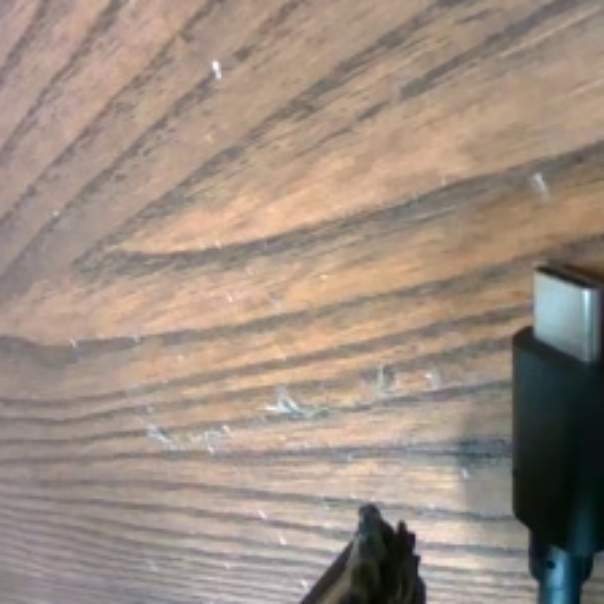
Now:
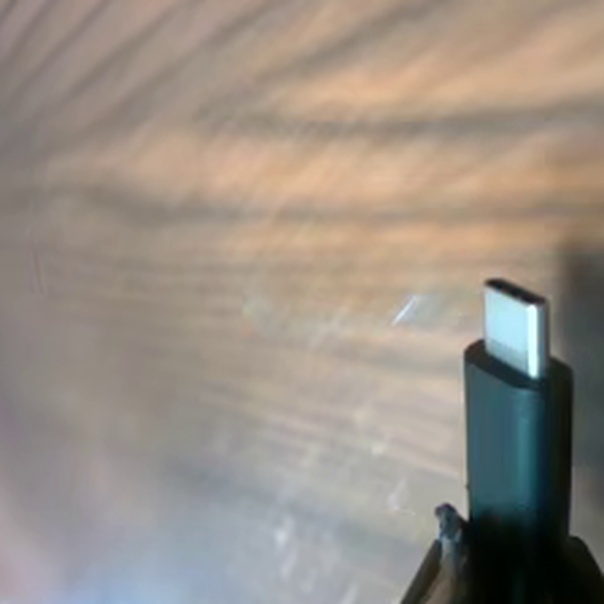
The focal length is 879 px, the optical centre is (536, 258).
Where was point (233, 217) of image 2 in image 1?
[125, 345]
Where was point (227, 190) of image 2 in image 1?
[115, 323]
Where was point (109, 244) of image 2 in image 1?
[24, 389]
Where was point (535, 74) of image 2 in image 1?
[328, 191]
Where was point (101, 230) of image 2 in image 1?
[15, 378]
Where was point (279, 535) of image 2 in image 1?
out of view
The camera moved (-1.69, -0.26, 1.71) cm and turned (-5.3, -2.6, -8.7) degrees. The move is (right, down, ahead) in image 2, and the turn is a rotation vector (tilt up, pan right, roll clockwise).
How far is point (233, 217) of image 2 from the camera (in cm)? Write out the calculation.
Same point in image 1: (125, 345)
Lens distortion: small
Without the rotation = (125, 345) rotated by (5.3, 2.6, 8.7) degrees = (171, 204)
Parallax in x = 171 - 233 = -62 px
Pixels from centre = 171 - 536 = -365 px
Depth = (focal length * move right - pixels from centre * move ahead) / parallax = (879 * (-1.69) - (-365) * 1.71) / (-62) = (-1485.51 - (-624.15)) / (-62) = -861.36 / (-62) = 13.9 cm
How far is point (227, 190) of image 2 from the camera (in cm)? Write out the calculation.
Same point in image 1: (115, 323)
Lens distortion: small
Without the rotation = (115, 323) rotated by (5.3, 2.6, 8.7) degrees = (164, 181)
Parallax in x = 164 - 227 = -63 px
Pixels from centre = 164 - 536 = -372 px
Depth = (focal length * move right - pixels from centre * move ahead) / parallax = (879 * (-1.69) - (-372) * 1.71) / (-63) = (-1485.51 - (-636.12)) / (-63) = -849.39 / (-63) = 13.5 cm
